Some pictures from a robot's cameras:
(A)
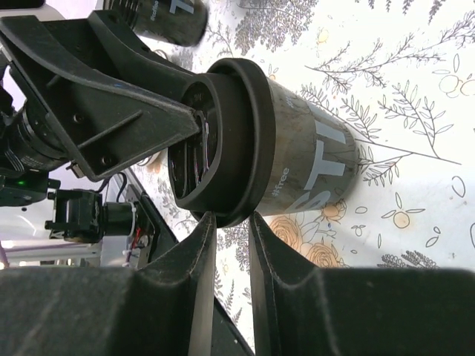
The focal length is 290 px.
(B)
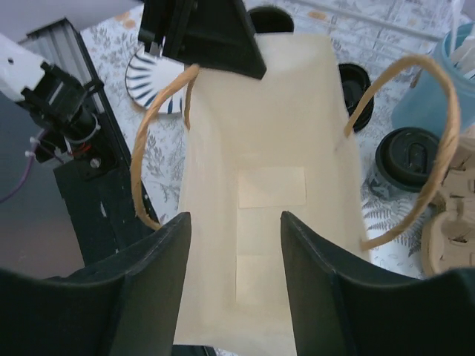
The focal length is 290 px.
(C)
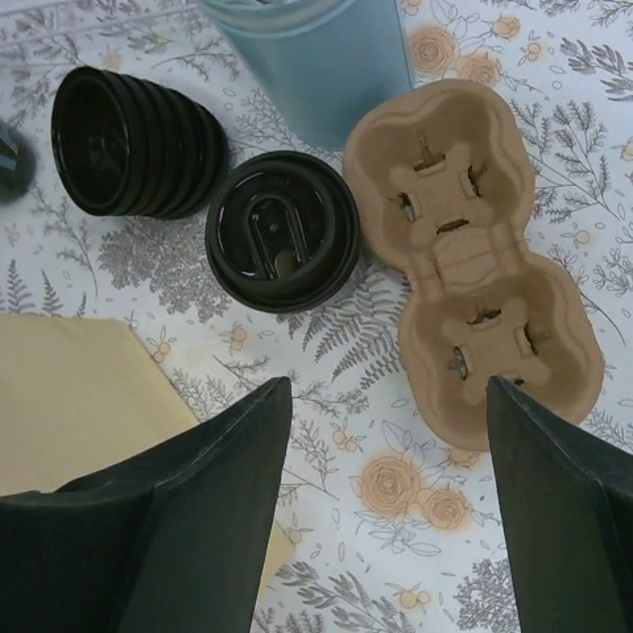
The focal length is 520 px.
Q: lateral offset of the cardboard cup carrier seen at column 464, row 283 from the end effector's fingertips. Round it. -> Right: 0.04 m.
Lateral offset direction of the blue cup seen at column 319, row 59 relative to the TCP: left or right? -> Left.
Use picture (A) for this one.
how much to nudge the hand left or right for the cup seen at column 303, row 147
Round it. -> Right: 0.03 m.
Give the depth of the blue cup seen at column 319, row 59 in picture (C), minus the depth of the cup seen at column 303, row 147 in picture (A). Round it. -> 0.13 m.
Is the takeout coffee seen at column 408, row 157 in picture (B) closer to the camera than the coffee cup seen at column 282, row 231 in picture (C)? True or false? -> False.
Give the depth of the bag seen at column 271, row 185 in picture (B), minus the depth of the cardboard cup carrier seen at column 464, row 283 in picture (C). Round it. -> 0.14 m.
